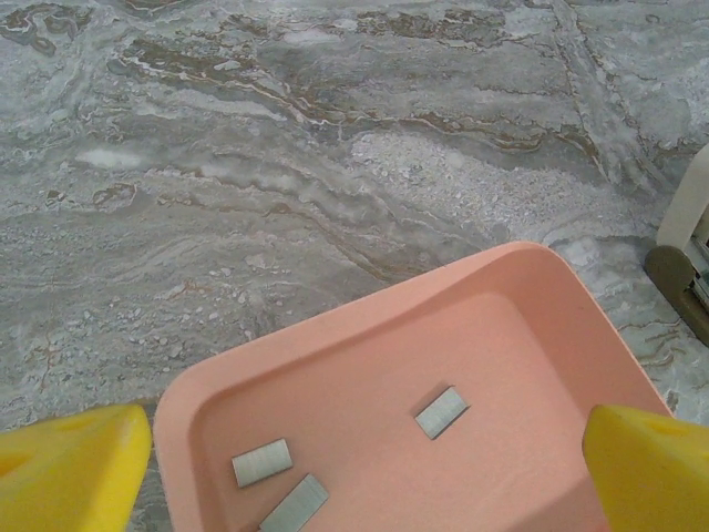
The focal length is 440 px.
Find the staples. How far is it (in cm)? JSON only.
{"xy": [442, 411], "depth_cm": 20.0}
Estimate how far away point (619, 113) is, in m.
0.309
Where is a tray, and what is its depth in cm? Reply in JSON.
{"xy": [332, 338], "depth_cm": 19.6}
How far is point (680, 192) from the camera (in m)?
0.219
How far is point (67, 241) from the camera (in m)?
0.215
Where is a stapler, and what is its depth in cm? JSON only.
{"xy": [689, 222], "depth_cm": 21.9}
